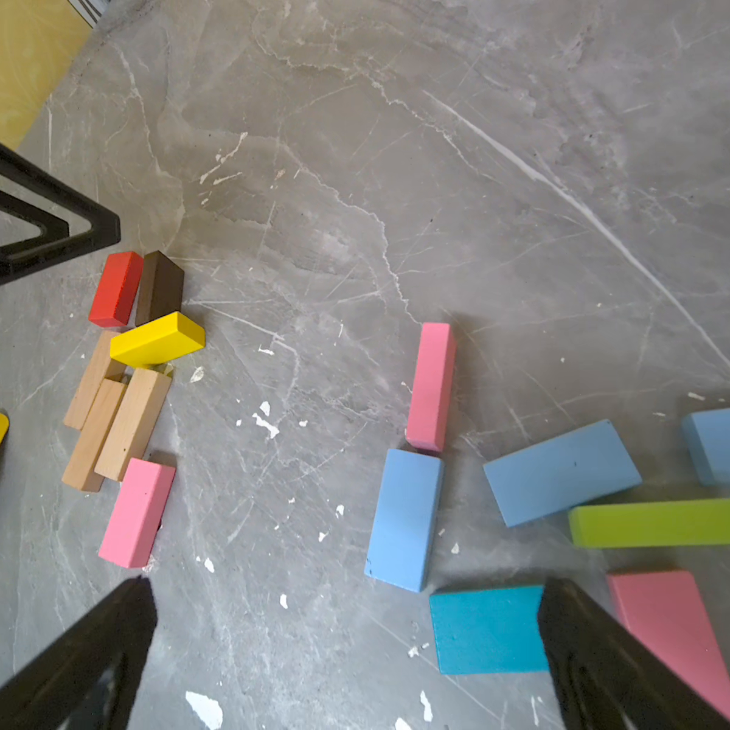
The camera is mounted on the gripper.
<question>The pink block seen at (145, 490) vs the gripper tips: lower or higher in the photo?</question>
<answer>Higher.</answer>
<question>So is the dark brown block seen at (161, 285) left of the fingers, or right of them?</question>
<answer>Left.</answer>
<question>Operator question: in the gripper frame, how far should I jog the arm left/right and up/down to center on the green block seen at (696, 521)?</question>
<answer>Right: 13.5 centimetres, then down: 3.1 centimetres.</answer>
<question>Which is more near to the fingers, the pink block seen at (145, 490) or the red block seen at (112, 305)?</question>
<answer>The pink block.</answer>
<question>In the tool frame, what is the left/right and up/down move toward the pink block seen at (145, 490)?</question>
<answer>Left: 12.6 centimetres, then down: 9.7 centimetres.</answer>
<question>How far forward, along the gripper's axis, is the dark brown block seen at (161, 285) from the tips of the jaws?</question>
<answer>Approximately 24.6 centimetres.</answer>
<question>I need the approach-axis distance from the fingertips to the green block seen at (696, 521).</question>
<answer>Approximately 5.4 centimetres.</answer>
